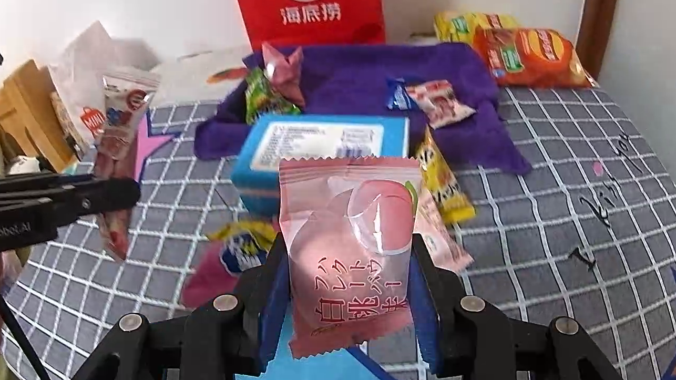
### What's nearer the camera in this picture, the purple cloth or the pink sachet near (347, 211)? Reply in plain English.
The pink sachet.

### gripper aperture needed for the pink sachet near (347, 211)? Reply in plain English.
40 mm or so.

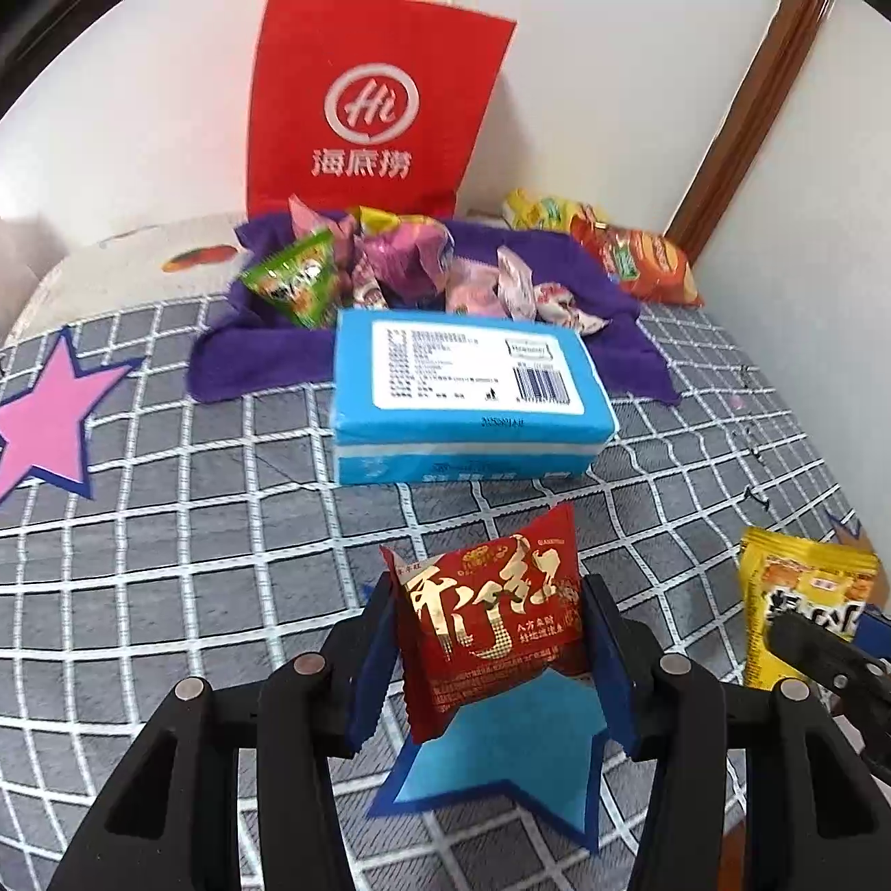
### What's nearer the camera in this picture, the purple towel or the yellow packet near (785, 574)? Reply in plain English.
The yellow packet.

